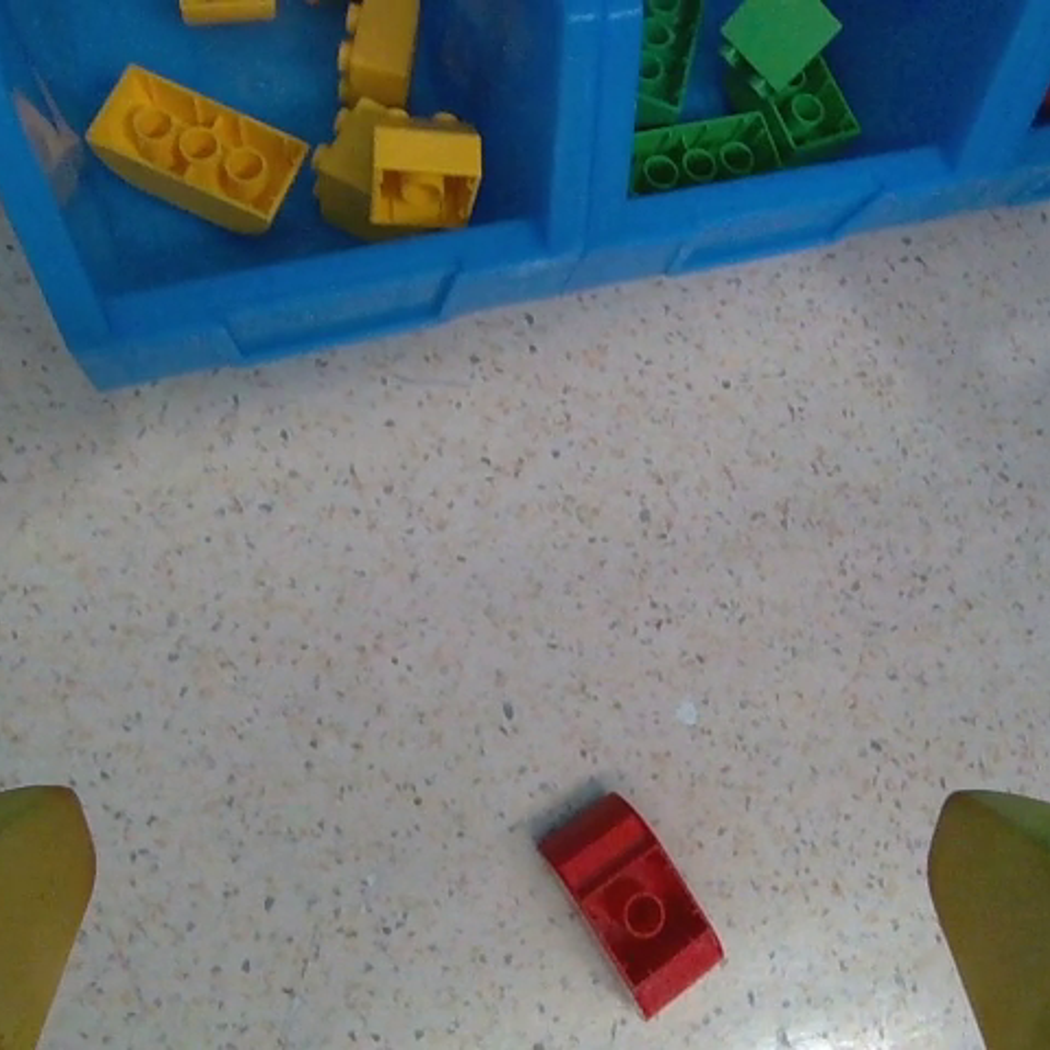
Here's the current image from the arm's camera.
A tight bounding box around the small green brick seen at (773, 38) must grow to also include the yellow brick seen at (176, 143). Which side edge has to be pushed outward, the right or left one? left
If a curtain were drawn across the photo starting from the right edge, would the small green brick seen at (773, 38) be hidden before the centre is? yes
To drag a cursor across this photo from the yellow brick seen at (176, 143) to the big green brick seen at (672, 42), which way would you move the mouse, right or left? right
